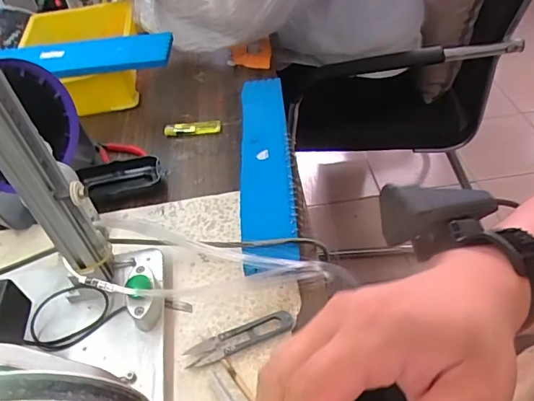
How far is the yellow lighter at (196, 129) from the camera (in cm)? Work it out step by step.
Edges: (163, 131), (221, 126)
Actual span: about 8.3 cm
Span in pixels = sqrt((221 - 163)^2 + (131 - 126)^2) = 58 px
Focal length: about 450 px
Distance = focal length * actual span / span in pixels = 450 * 8.3 / 58 = 64.4 cm
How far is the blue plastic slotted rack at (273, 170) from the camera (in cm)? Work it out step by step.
Edges: (255, 80), (272, 257)
Actual span: about 22.4 cm
Span in pixels = sqrt((272 - 255)^2 + (257 - 80)^2) = 178 px
Distance = focal length * actual span / span in pixels = 450 * 22.4 / 178 = 56.6 cm
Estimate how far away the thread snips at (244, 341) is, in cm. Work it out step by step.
Edges: (185, 368), (294, 321)
Actual span: about 11.0 cm
Span in pixels = sqrt((294 - 185)^2 + (368 - 321)^2) = 119 px
Distance = focal length * actual span / span in pixels = 450 * 11.0 / 119 = 41.6 cm
